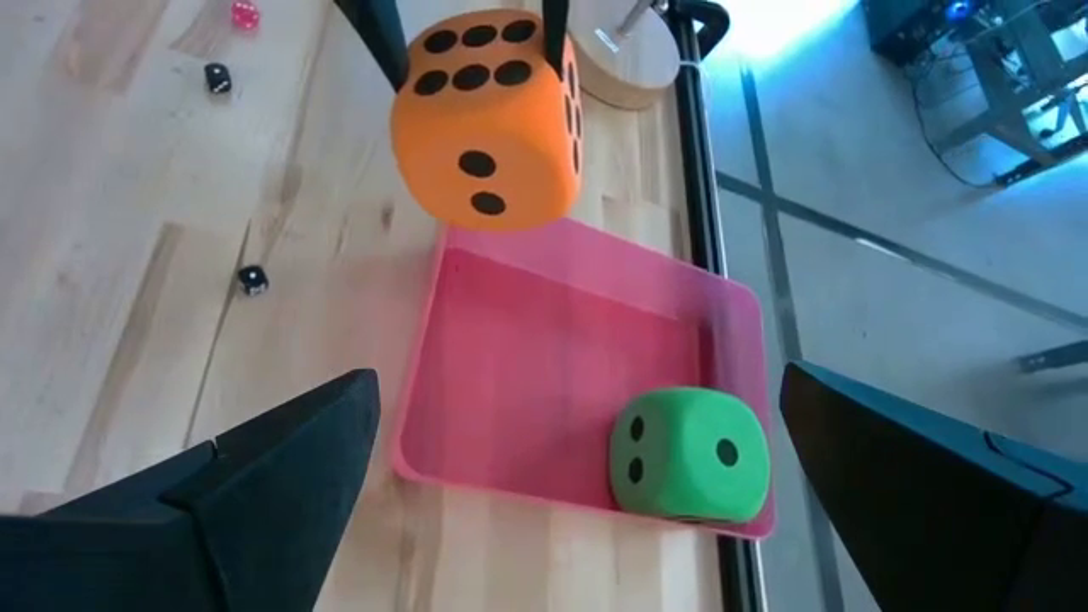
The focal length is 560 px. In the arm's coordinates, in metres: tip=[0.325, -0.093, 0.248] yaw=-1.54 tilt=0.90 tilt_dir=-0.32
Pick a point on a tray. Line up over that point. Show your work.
Tray: at (544, 357)
Spot straight below the gripper: (381, 520)
Error right in the picture ≈ 0.104 m
Error up in the picture ≈ 0.116 m
Picture right, in the arm's axes = (cos(yaw), sin(yaw)) = (cos(-1.54), sin(-1.54)) = (0.031, -1.000)
Picture up, in the arm's axes = (-sin(yaw), cos(yaw)) = (1.000, 0.031)
Move = error right × picture right + error up × picture up = 0.104 × (0.031, -1.000) + 0.116 × (1.000, 0.031) = (0.119, -0.100) m
Target = tip + move = (0.325, -0.093) + (0.119, -0.100) = (0.444, -0.193) m
Length of the move = √(0.119² + (-0.100)²) = 0.155 m
Already lined up (within 0.02 m)? 0.155 ≥ 0.02, so no
